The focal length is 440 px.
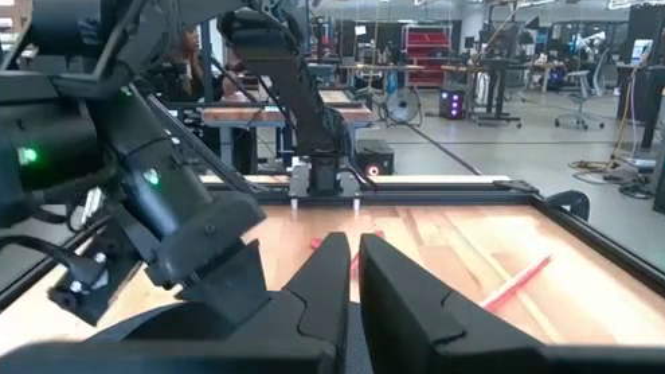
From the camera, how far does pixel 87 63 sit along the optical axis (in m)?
0.237

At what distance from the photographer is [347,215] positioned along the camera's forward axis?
70.0 centimetres

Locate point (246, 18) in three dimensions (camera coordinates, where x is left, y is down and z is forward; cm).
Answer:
(8.7, -17.0, 43.2)

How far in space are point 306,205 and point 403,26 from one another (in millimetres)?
4827

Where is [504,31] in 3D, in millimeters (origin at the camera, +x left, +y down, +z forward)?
(-1982, -1799, 5103)

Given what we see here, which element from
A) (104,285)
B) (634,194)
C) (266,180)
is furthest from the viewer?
(634,194)

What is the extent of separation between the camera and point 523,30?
511.4 centimetres

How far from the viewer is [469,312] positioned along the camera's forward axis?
0.219 feet

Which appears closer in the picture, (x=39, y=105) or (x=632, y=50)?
(x=39, y=105)

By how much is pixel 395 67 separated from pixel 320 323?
17.576 ft

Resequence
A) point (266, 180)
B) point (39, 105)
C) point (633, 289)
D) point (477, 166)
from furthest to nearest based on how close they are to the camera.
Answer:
point (477, 166)
point (266, 180)
point (633, 289)
point (39, 105)

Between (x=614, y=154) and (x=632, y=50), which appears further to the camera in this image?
(x=632, y=50)

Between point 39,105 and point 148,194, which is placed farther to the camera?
point 148,194

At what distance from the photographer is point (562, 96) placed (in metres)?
5.480

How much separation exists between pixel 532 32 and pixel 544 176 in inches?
93.07

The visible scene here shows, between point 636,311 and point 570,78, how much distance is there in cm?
566.1

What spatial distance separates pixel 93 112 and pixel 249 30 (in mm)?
247

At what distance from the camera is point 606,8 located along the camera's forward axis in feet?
15.821

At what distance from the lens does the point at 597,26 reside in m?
4.974

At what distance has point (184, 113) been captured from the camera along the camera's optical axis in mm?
1649

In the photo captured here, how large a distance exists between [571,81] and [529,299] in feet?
18.675

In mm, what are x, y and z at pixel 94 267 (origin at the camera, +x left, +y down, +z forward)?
(138, 46, 244)

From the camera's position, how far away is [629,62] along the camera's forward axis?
449.2cm
